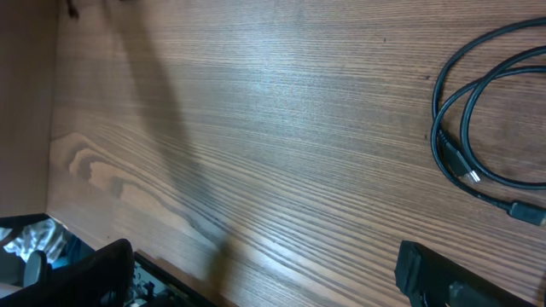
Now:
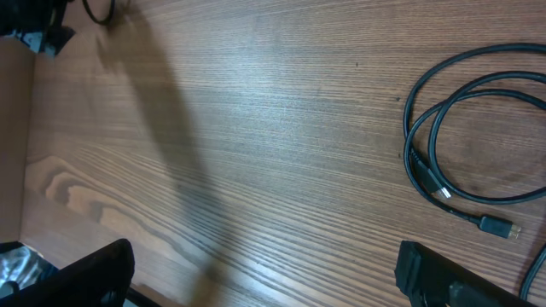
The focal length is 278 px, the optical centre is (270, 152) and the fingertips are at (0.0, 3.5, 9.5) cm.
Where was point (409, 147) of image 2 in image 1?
[437, 128]
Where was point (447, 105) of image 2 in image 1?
[482, 84]
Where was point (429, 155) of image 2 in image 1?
[460, 138]
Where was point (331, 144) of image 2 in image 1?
[353, 124]
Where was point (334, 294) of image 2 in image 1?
[350, 275]
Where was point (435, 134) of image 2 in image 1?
[468, 116]
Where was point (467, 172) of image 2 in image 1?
[500, 156]
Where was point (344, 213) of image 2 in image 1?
[364, 195]
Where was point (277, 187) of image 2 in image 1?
[296, 167]
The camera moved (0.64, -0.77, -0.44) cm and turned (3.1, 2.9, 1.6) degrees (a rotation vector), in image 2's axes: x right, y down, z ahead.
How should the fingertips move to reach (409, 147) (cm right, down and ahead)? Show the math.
Match in image 1: (437, 128)
Lens distortion: small
Without the rotation = (437, 128) rotated by (-3.1, -2.9, -1.6) degrees = (417, 139)
Parallax in x = 417 - 409 = 8 px, too small to triangulate
Depth ≈ 26.7 cm
Right of the camera ≈ 13.5 cm
Down from the camera ≈ -0.6 cm
Offset = (right, down, depth) - fingertips = (13.5, -0.6, 26.7) - (0.0, 3.5, 9.5) = (13.5, -4.1, 17.2) cm
Would the fingertips close on that exact spot? no
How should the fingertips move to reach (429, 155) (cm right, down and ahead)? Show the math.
Match in image 1: (460, 138)
Lens distortion: small
Without the rotation = (460, 138) rotated by (-3.1, -2.9, -1.6) degrees = (439, 148)
Parallax in x = 439 - 429 = 10 px
Pixels from centre = 439 - 270 = 169 px
Depth = (focal length × move right - pixels from centre × move ahead) / parallax = (278 × 0.64 - 169 × (-0.44)) / 10 = (177.92 - (-74.36)) / 10 = 252.28 / 10 = 25.2 cm
Right of the camera ≈ 14.6 cm
Down from the camera ≈ 0.3 cm
Offset = (right, down, depth) - fingertips = (14.6, 0.3, 25.2) - (0.0, 3.5, 9.5) = (14.6, -3.2, 15.7) cm
Would the fingertips close on that exact spot? no
